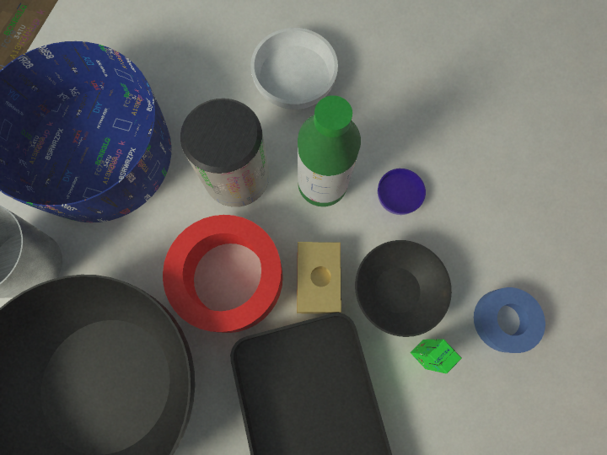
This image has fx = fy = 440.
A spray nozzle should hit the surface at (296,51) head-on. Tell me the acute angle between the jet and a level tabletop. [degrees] approximately 90°
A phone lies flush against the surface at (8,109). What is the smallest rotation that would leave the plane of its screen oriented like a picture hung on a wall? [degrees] approximately 4°
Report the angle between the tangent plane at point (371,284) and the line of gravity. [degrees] approximately 49°
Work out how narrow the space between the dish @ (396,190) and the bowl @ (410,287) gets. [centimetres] approximately 4.0 cm
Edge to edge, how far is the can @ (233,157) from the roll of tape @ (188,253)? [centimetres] approximately 2.2 cm
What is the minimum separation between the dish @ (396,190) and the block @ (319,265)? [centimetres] approximately 6.7 cm
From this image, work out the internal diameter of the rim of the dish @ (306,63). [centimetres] approximately 9.2 cm
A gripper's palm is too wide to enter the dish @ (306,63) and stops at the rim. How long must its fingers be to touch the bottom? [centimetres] approximately 2.1 cm
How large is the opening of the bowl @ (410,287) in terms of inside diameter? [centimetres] approximately 9.3 cm
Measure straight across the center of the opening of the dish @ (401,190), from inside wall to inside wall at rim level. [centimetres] approximately 5.0 cm
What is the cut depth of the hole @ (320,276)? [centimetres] approximately 1.4 cm
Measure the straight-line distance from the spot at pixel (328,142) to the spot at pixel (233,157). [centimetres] approximately 8.6 cm
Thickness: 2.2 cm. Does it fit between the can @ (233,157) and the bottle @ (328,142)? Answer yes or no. yes
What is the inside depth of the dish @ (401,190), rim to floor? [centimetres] approximately 0.9 cm
